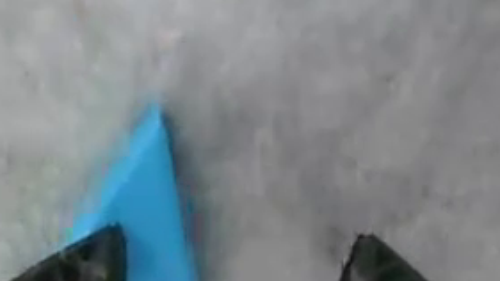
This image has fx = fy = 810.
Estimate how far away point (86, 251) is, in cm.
11.7
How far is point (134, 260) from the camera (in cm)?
12.6
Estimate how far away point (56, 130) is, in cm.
12.3
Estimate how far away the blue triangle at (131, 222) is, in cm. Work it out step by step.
True span: about 1.8 cm
Opposite edges: (70, 234), (184, 212)
Span in pixels = sqrt((184 - 70)^2 + (234 - 212)^2) = 116 px
Distance from the camera = focal length * true span / span in pixels = 810 * 1.8 / 116 = 12.6 cm
